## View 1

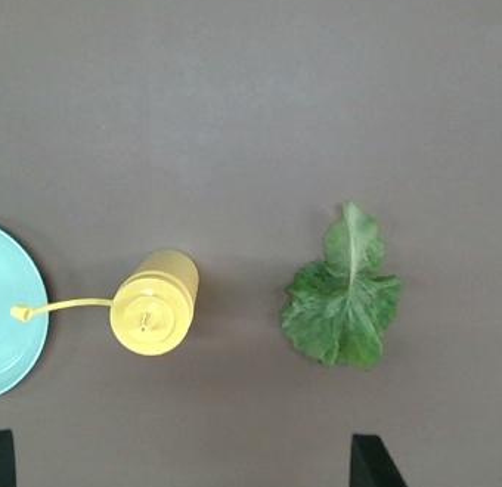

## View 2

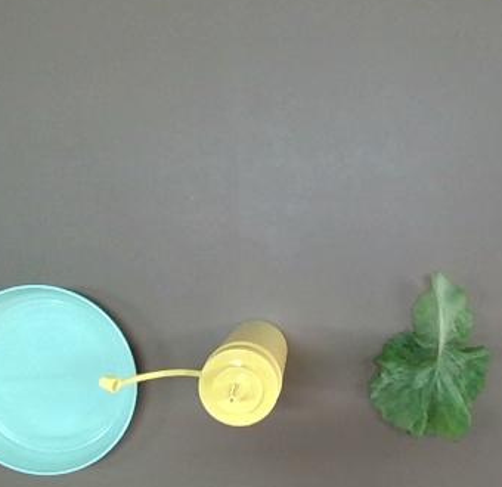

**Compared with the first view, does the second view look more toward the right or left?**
left

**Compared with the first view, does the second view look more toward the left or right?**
left

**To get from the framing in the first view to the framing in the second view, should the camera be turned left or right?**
left

